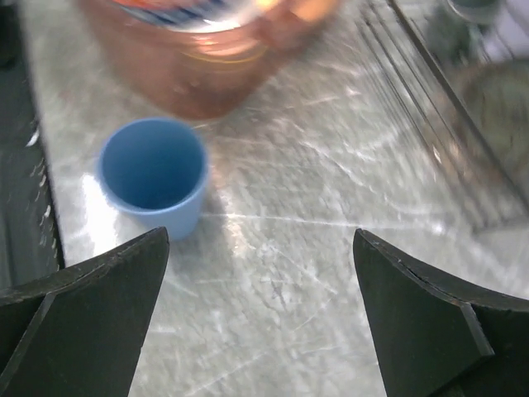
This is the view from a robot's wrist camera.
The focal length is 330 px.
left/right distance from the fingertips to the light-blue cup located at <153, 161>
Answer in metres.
Left by 0.109 m
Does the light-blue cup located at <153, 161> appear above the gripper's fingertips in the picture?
Yes
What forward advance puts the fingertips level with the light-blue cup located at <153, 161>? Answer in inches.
5.7 in
